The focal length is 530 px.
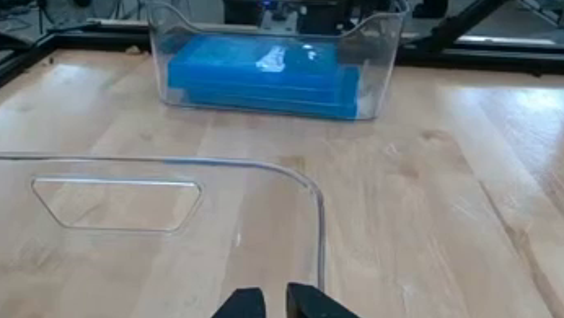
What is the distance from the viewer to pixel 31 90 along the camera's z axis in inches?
24.63

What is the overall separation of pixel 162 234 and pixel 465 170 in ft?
0.898

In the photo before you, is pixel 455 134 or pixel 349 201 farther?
pixel 455 134

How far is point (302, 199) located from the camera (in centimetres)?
42.9

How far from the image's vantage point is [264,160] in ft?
1.593

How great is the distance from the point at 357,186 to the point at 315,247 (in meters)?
0.095

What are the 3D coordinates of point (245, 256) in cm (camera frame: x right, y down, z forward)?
(-2.6, 6.7, 35.5)

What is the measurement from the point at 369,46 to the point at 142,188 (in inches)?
10.57

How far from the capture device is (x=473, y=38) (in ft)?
2.647

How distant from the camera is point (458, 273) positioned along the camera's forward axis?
0.354 metres

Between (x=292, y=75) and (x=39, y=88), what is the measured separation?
319 mm

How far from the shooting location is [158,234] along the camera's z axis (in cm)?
37.5

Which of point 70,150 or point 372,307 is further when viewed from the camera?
point 70,150

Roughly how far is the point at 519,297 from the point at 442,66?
1.548ft

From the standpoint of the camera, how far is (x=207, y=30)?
580 millimetres

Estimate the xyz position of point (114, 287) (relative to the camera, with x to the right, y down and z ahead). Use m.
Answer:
(-0.106, 0.081, 0.319)

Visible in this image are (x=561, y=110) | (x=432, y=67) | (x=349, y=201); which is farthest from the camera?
(x=432, y=67)

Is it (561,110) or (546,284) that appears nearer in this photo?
(546,284)

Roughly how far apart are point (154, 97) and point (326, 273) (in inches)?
14.32

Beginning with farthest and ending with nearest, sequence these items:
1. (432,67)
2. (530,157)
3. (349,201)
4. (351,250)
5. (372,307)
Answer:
(432,67), (530,157), (349,201), (351,250), (372,307)

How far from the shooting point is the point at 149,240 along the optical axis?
1.202 feet

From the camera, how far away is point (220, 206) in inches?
16.23

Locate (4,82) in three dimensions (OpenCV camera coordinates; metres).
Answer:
(-0.351, -0.098, 0.639)
